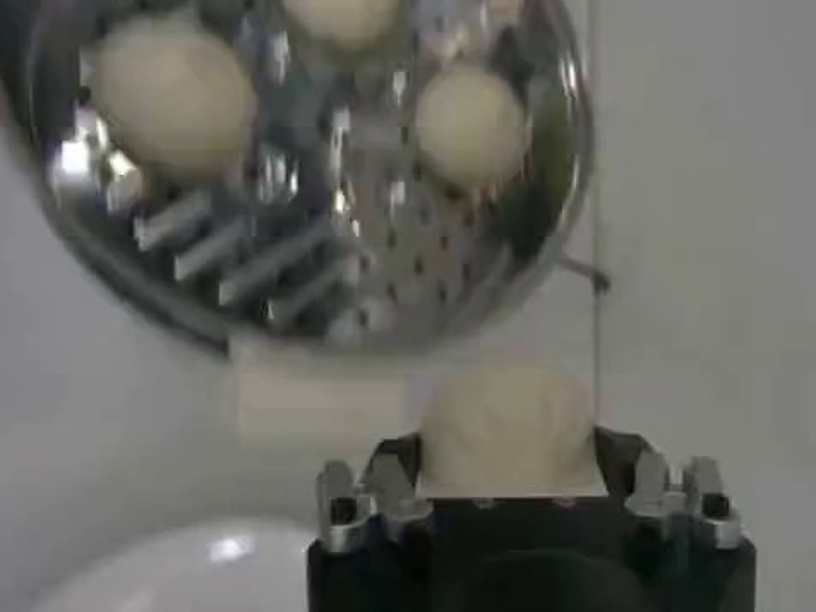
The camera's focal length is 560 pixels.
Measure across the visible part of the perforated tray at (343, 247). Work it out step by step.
Real size ≈ 28.2 cm
Edge pixels: (24, 173), (592, 173)
Size in the image = 592 - 24 = 568 px
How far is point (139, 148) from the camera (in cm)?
26.9
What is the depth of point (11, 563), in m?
0.349
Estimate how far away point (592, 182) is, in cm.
60.2
